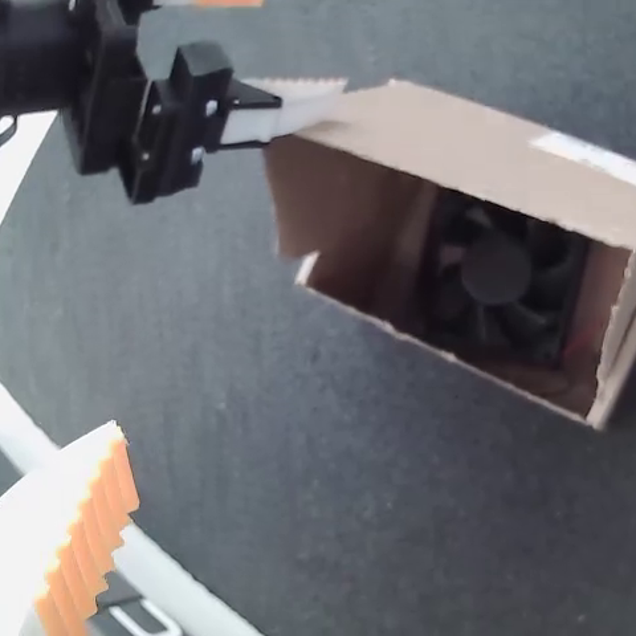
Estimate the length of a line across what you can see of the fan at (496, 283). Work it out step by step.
True span ≈ 9.6 cm
Edge pixels: (423, 263), (575, 306)
Apparent span = √((575 − 423)² + (306 − 263)²) = 158 px
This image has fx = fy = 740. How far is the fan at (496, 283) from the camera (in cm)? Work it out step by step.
Depth = focal length × true span / apparent span = 740 × 9.6 / 158 = 45.0 cm
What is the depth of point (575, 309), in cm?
42.1
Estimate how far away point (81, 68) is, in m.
0.258
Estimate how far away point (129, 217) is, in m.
0.547
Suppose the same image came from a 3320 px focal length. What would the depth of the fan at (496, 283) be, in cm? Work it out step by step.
Depth = focal length × true span / apparent span = 3320 × 9.6 / 158 = 201.7 cm
